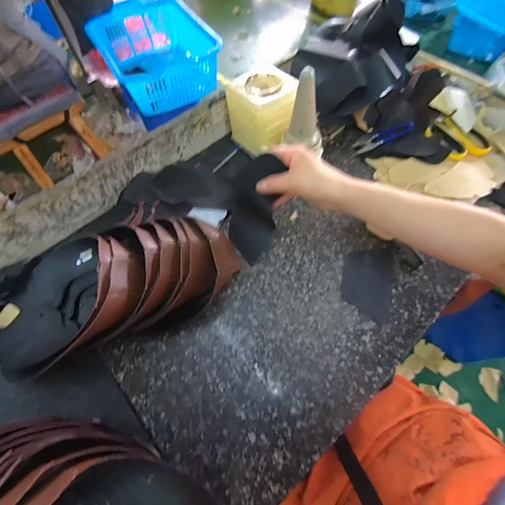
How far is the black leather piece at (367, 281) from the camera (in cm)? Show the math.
Edges: (377, 248), (377, 324)
Real size: about 11.6 cm
Size in the image = 324 - 248 = 76 px
Focal length: about 290 px
Distance = focal length * real size / size in the image = 290 * 11.6 / 76 = 44.3 cm
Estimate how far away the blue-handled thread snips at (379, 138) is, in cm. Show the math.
Edges: (353, 150), (413, 122)
Real size: about 12.8 cm
Size in the image = sqrt((413 - 353)^2 + (150 - 122)^2) = 66 px
Distance = focal length * real size / size in the image = 290 * 12.8 / 66 = 56.2 cm
